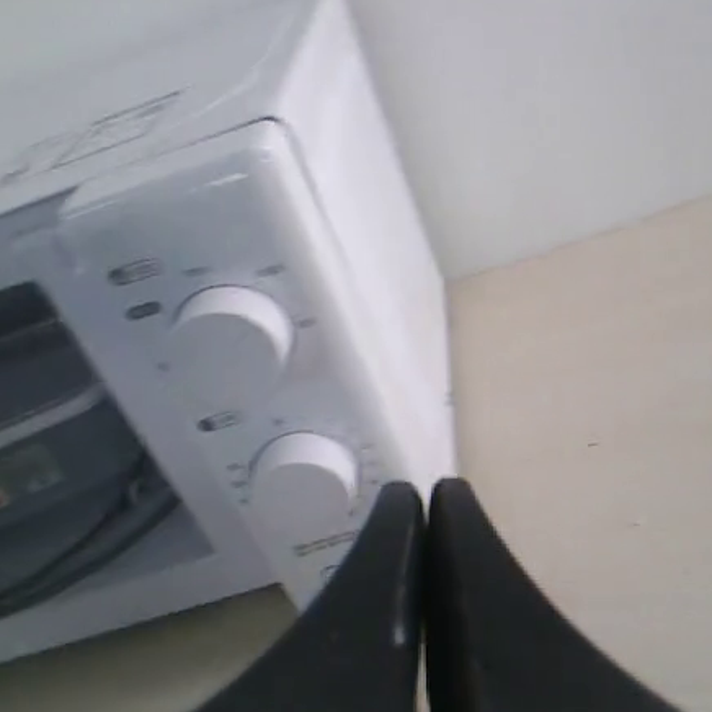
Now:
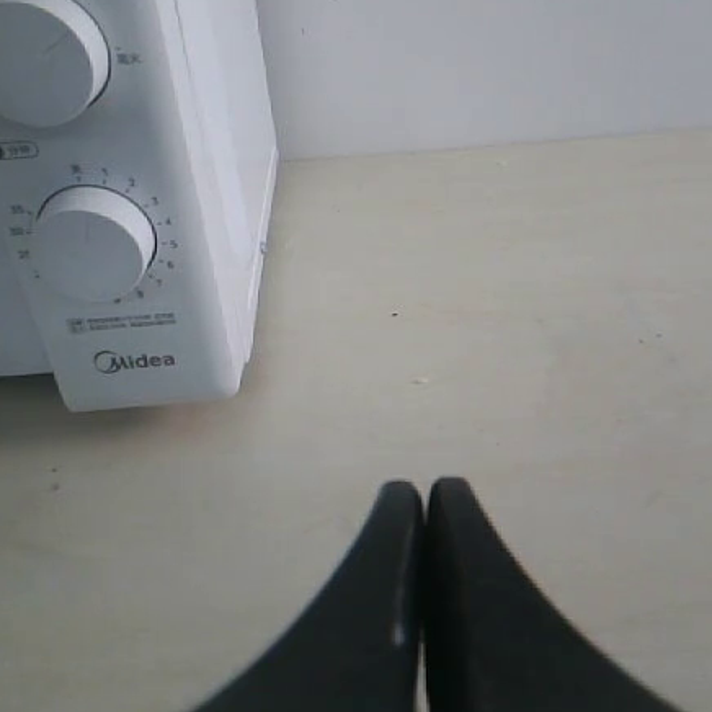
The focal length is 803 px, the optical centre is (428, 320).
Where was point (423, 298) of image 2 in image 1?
[615, 421]
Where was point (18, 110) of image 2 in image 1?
[222, 394]
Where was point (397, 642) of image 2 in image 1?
on the gripper
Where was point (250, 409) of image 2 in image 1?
hidden
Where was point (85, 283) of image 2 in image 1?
[305, 520]
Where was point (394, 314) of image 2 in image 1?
[589, 446]
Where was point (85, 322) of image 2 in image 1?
[308, 546]
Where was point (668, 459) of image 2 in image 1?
out of view
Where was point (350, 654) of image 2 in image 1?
on the gripper
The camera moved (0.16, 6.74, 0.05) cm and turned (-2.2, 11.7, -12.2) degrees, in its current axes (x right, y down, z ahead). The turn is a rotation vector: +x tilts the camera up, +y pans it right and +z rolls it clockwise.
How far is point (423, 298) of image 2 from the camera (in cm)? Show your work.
Same point in image 1: (615, 421)
Lens distortion: small
Without the rotation = (615, 421) rotated by (2.2, -11.7, 12.2) degrees = (427, 407)
Disparity in y = 407 - 298 = 109 px
Pixels from centre = 407 - 320 = 87 px
Depth = (focal length * move down - pixels from centre * move ahead) / disparity = (803 * 6.74 - 87 * 0.05) / 109 = (5412.22 - 4.35) / 109 = 5407.87 / 109 = 49.6 cm
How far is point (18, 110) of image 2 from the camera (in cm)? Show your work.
Same point in image 1: (222, 394)
Lens distortion: small
Without the rotation = (222, 394) rotated by (2.2, -11.7, 12.2) degrees = (28, 301)
Disparity in y = 301 - 110 = 191 px
Pixels from centre = 301 - 320 = -19 px
Depth = (focal length * move down - pixels from centre * move ahead) / disparity = (803 * 6.74 - (-19) * 0.05) / 191 = (5412.22 - (-0.95)) / 191 = 5413.17 / 191 = 28.3 cm
